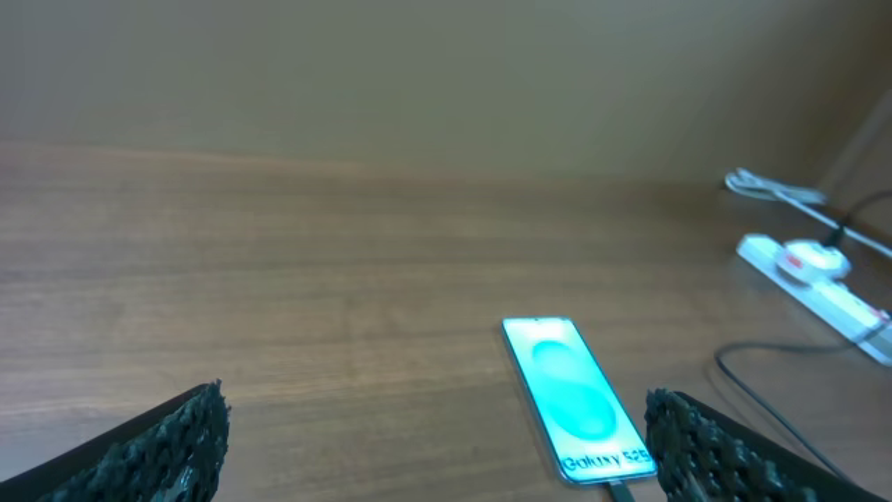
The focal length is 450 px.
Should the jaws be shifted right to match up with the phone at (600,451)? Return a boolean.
true
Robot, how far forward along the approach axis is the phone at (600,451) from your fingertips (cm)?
14.1 cm
